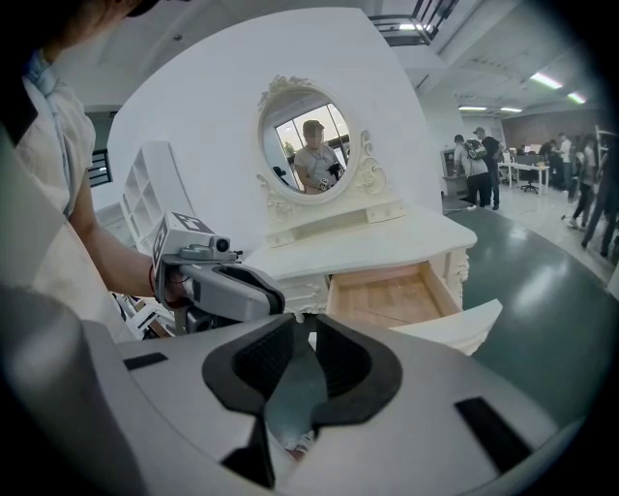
real distance point <219, 153> to point <280, 271>	88.4 cm
point <293, 379> camera distance	69.7 cm
which farther point <219, 153> vs point <264, 268>	Point <219, 153>
